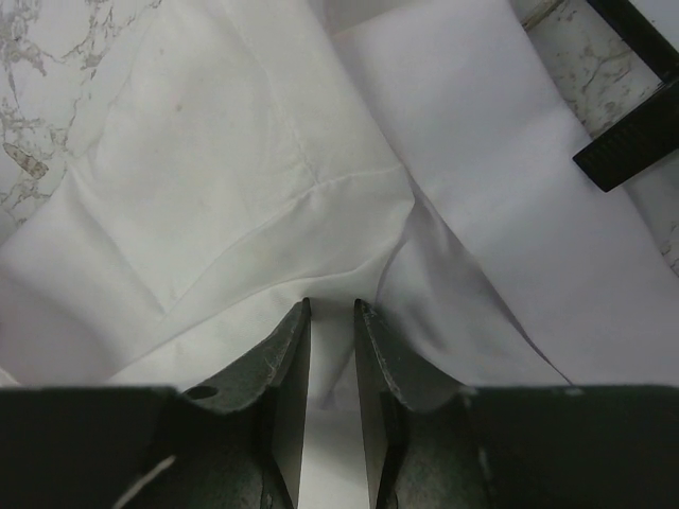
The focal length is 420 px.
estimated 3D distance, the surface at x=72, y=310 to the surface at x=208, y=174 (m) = 0.09
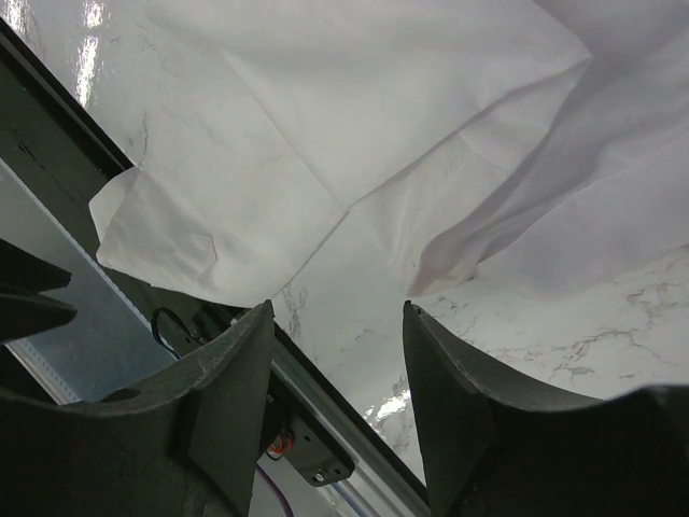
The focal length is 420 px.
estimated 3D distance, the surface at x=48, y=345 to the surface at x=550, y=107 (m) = 0.72
